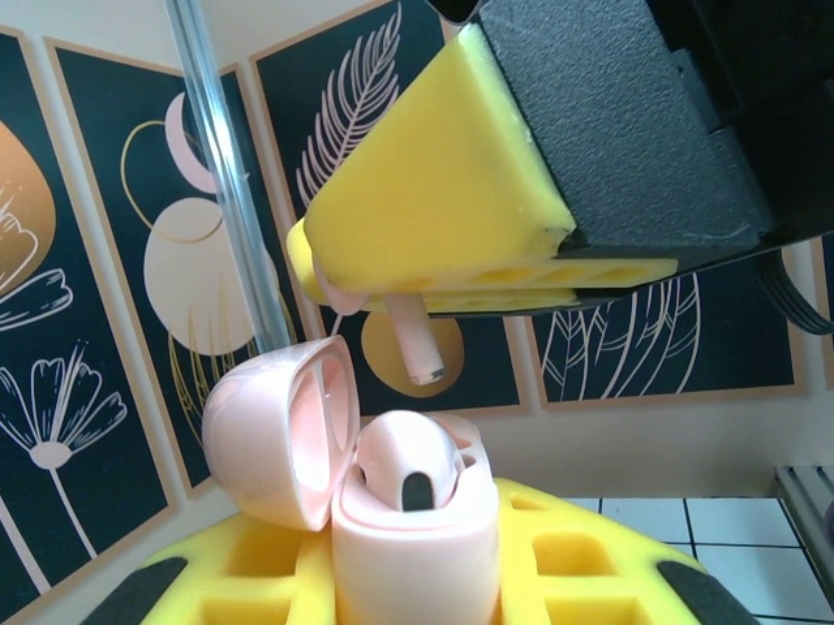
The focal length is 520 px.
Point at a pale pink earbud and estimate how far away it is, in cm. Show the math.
Position in the image: (409, 461)
Edges: (357, 460), (463, 460)
Apparent size = 463 - 357 = 106 px
Physical size ≈ 1.4 cm
Distance = focal length · physical size / apparent size = 520 · 1.4 / 106 = 6.9 cm
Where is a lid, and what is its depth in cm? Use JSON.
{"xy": [282, 413], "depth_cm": 6.3}
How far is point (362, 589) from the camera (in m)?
0.057
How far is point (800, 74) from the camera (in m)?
0.084
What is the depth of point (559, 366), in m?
0.746
